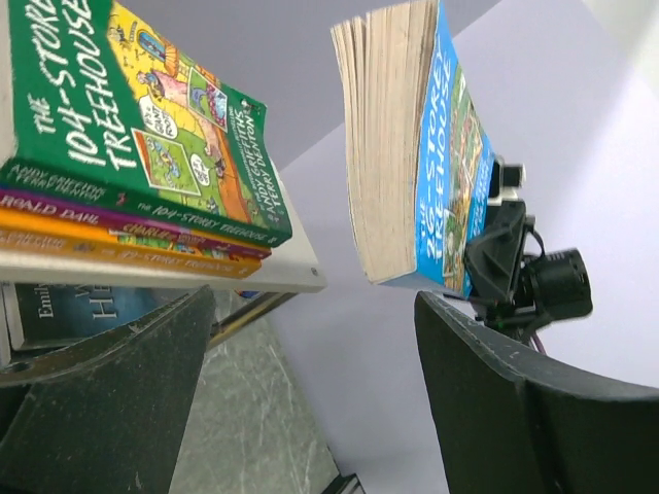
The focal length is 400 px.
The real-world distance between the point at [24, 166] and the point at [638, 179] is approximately 86.3 centimetres.
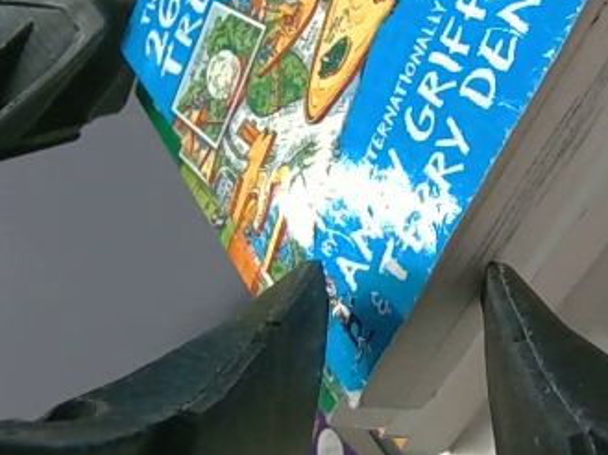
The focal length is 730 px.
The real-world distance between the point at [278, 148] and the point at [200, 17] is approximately 7.2 centimetres.
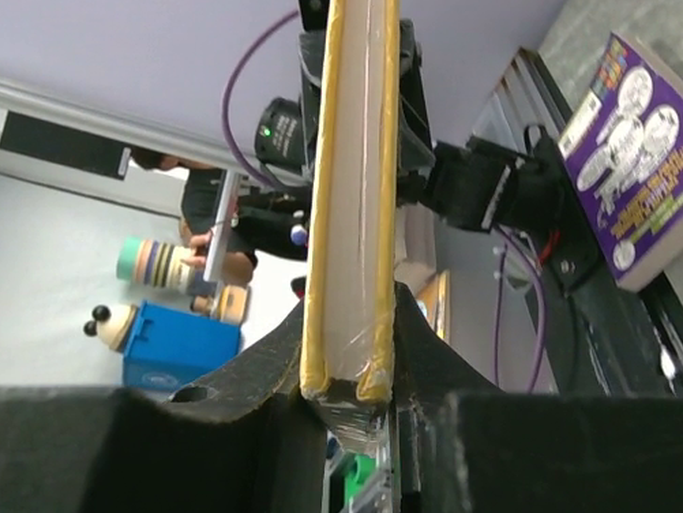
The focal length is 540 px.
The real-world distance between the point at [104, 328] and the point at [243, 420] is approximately 266.0 centimetres.
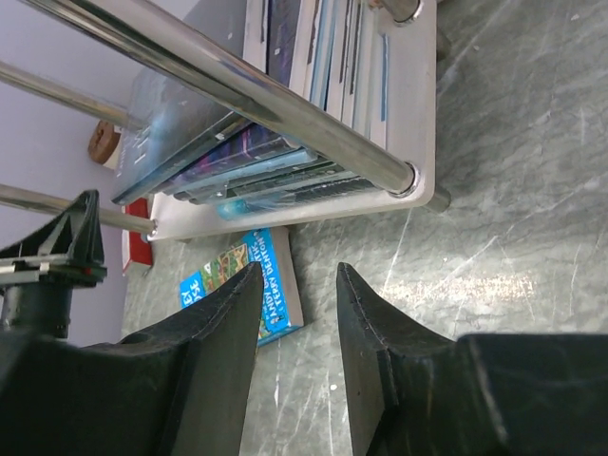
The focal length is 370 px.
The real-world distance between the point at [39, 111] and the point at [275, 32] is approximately 75.8 centimetres.
